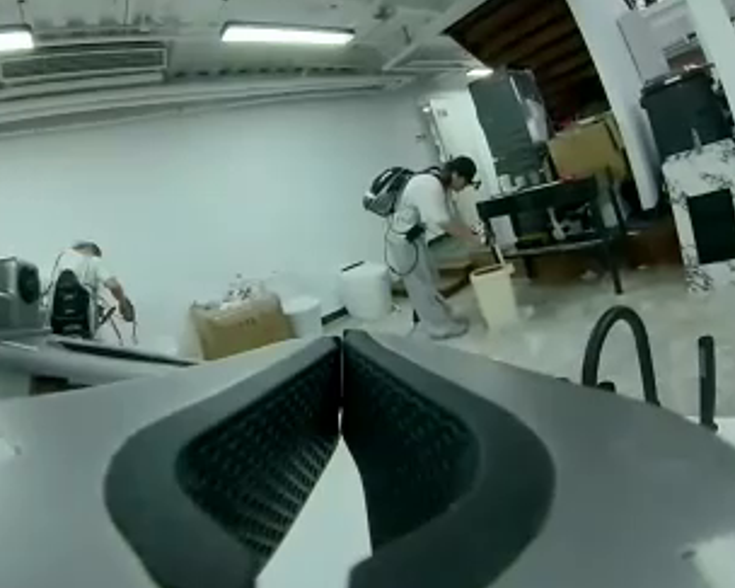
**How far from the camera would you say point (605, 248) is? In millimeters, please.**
approximately 2592 mm

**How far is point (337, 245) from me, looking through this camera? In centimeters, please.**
approximately 415.1 cm

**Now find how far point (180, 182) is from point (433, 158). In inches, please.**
approximately 133.9 in

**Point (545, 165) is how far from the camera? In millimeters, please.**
approximately 3100 mm

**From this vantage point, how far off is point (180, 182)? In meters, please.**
approximately 3.179 m

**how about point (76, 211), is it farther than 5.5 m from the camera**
no

